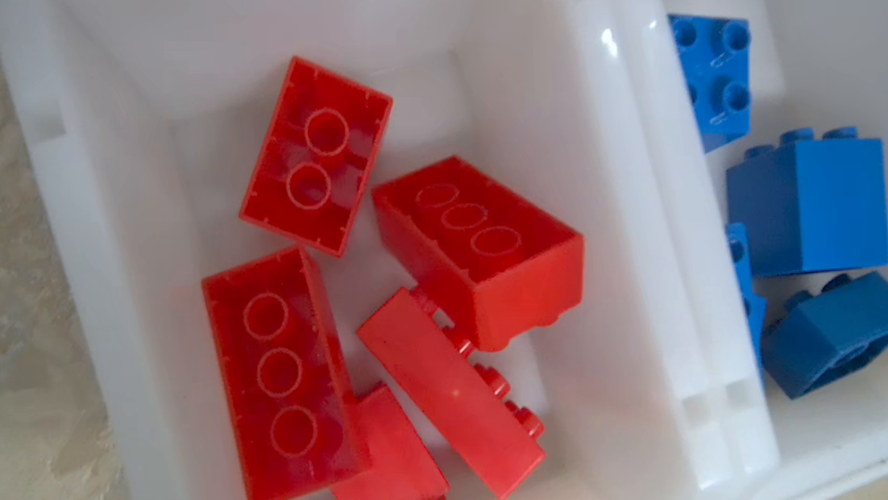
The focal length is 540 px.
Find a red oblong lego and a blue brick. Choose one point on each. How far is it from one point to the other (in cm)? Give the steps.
Red oblong lego: at (487, 252), depth ≈ 13.1 cm
Blue brick: at (804, 188), depth ≈ 17.1 cm
Difference across the image ≈ 10.8 cm
Depth difference = 17.1 - 13.1 = 4.0 cm
Distance = sqrt(difference across the image^2 + depth difference^2) = sqrt(10.8^2 + 4.0^2) = 11.5 cm
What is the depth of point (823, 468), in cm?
16.1
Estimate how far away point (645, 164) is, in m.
0.117
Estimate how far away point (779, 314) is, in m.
0.199
